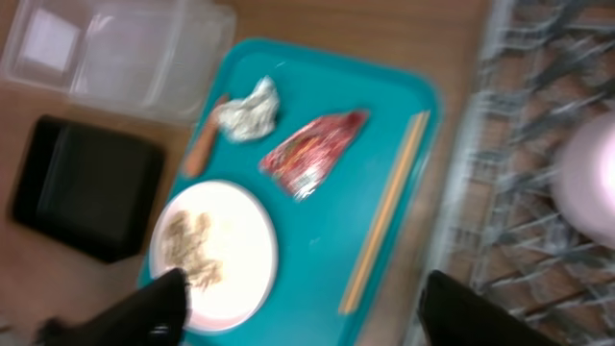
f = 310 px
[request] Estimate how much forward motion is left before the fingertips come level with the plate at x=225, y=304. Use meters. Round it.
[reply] 0.22 meters
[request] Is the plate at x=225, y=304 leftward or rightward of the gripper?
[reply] Left
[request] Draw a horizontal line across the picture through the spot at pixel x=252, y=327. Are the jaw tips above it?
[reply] Yes
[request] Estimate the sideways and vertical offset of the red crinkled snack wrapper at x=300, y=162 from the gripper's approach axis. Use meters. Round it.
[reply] 0.01 meters to the left, 0.08 meters down
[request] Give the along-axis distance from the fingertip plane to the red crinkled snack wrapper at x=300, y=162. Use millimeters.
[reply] 277 millimeters
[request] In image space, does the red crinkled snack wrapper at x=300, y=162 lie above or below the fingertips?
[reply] Above
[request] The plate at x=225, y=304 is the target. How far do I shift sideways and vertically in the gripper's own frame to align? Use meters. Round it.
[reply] 0.10 meters to the left, 0.25 meters down
